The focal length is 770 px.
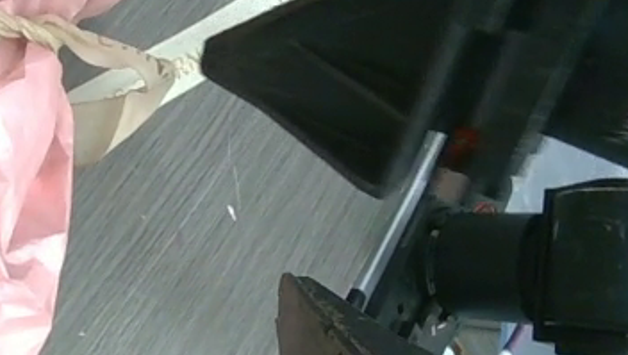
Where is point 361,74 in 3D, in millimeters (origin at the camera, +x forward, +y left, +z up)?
(225, -12, 29)

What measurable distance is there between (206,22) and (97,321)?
0.147 meters

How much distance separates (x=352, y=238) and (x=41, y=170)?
235 mm

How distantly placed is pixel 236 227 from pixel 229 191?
18mm

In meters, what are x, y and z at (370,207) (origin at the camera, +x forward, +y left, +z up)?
(0.456, -0.029, -0.017)

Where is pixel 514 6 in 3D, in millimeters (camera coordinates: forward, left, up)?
(193, -45, 40)

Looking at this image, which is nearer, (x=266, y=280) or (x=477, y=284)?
(x=266, y=280)

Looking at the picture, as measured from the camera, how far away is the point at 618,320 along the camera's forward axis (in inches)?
15.42

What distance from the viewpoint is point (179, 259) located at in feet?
1.118

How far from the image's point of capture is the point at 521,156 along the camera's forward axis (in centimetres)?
20.3

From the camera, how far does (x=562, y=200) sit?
1.380 feet

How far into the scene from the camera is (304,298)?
12.8cm

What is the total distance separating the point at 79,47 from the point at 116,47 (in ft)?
0.040

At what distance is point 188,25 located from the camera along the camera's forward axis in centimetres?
35.0

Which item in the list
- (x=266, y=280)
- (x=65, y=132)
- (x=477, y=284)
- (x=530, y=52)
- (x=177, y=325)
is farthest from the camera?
(x=477, y=284)

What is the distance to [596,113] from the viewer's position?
0.203 m

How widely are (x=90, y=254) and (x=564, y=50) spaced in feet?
0.634

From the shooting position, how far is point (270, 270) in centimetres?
38.8

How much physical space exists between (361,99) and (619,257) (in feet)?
0.716

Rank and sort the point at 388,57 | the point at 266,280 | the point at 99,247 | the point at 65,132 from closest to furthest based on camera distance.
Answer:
the point at 388,57, the point at 65,132, the point at 99,247, the point at 266,280

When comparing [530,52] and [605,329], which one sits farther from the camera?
[605,329]

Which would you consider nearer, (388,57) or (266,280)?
(388,57)

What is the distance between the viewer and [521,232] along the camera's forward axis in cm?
44.4
